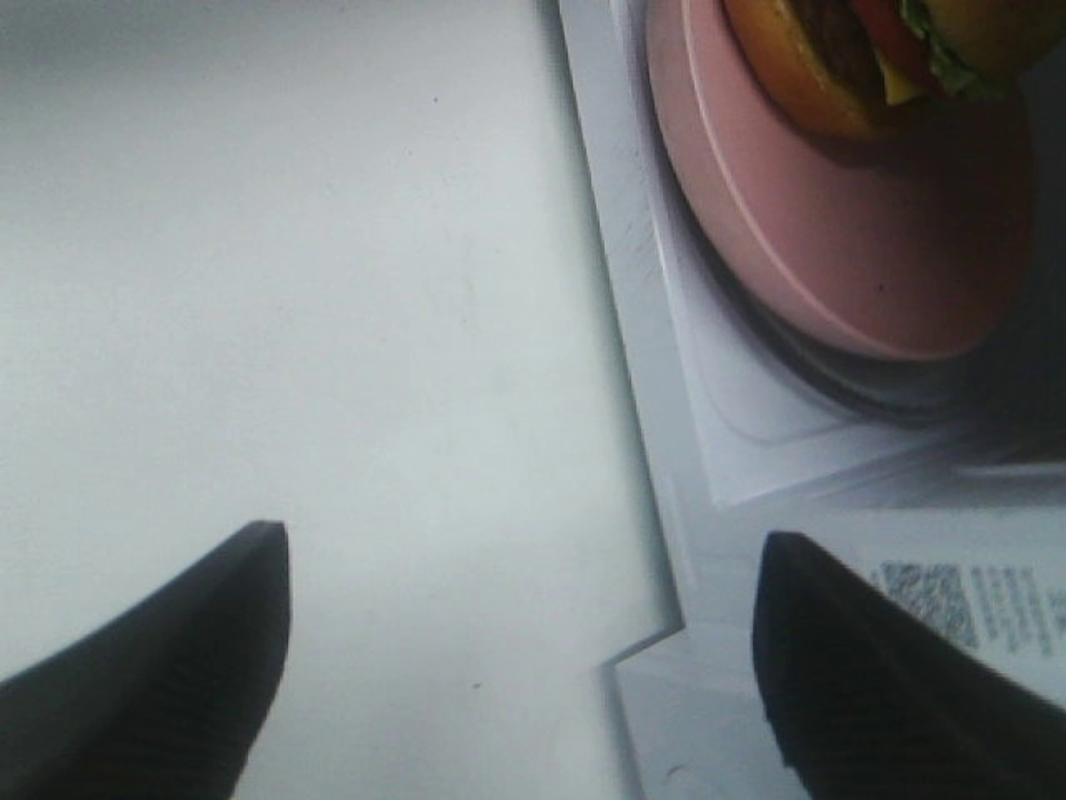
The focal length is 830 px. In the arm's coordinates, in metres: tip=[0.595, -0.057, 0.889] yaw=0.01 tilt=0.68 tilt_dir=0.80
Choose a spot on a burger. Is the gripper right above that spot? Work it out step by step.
Burger: at (853, 67)
Going straight down, the gripper lands at: (273, 518)
Error right in the image ~ 0.174 m
Error up in the image ~ 0.151 m
Image right, in the arm's axes = (cos(yaw), sin(yaw)) = (cos(0.01), sin(0.01)) = (1.000, 0.010)
Image up, in the arm's axes = (-sin(yaw), cos(yaw)) = (-0.010, 1.000)
Move = error right * image right + error up * image up = 0.174 * (1.000, 0.010) + 0.151 * (-0.010, 1.000) = (0.172, 0.153) m
Target = tip + move = (0.595, -0.057) + (0.172, 0.153) = (0.767, 0.096) m
Length of the move = sqrt(0.172**2 + 0.153**2) = 0.230 m
Lined up (within 0.02 m)? 0.230 >= 0.02, so no
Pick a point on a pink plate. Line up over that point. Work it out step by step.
Pink plate: at (890, 245)
Going straight down, the gripper lands at: (273, 518)
Error right in the image ~ 0.217 m
Error up in the image ~ 0.099 m
Image right, in the arm's axes = (cos(yaw), sin(yaw)) = (cos(0.01), sin(0.01)) = (1.000, 0.010)
Image up, in the arm's axes = (-sin(yaw), cos(yaw)) = (-0.010, 1.000)
Move = error right * image right + error up * image up = 0.217 * (1.000, 0.010) + 0.099 * (-0.010, 1.000) = (0.216, 0.101) m
Target = tip + move = (0.595, -0.057) + (0.216, 0.101) = (0.811, 0.044) m
Length of the move = sqrt(0.216**2 + 0.101**2) = 0.238 m
Lined up to begin with (within 0.02 m)? 0.238 >= 0.02, so no
